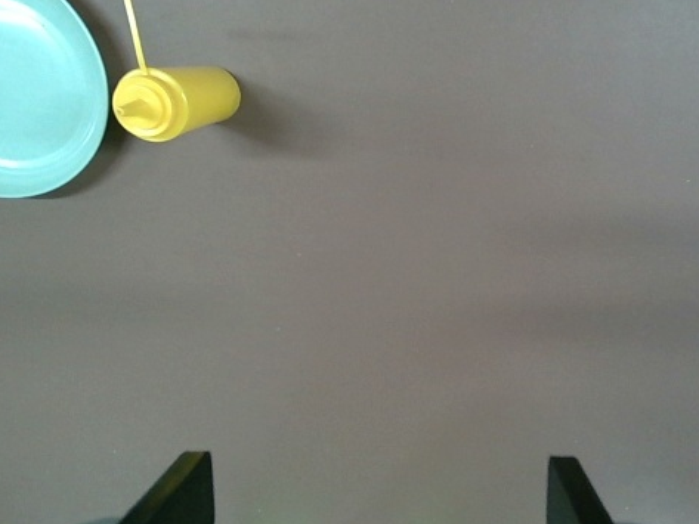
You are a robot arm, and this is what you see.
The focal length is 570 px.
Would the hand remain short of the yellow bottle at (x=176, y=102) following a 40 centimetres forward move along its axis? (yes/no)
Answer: no
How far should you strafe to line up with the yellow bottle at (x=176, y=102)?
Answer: left 14.8 centimetres
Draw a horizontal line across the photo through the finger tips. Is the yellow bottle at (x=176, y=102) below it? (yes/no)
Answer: no
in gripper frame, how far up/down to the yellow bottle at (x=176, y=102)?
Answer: up 13.8 centimetres
